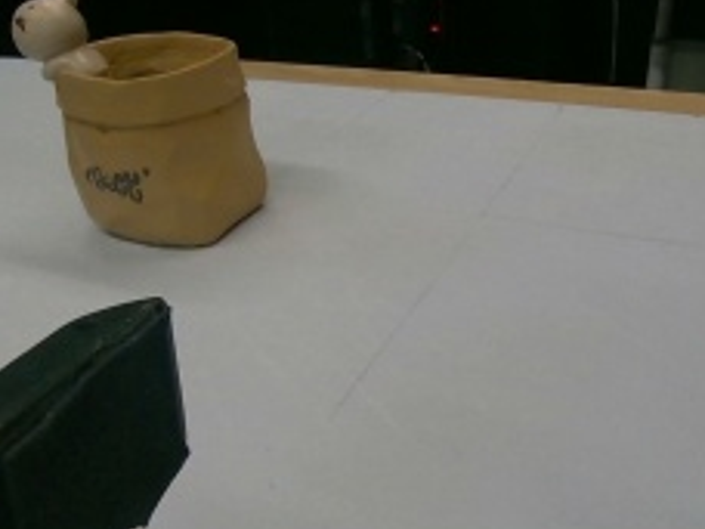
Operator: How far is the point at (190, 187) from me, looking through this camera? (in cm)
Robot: Around 29.8 centimetres
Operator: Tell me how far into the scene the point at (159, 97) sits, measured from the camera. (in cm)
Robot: Around 27.9 centimetres
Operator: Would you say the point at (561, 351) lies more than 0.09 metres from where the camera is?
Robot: Yes
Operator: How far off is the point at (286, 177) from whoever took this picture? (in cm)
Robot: Around 36.9 centimetres
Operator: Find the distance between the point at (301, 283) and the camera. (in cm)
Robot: Around 27.9 centimetres
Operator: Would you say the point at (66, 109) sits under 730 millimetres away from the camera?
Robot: Yes
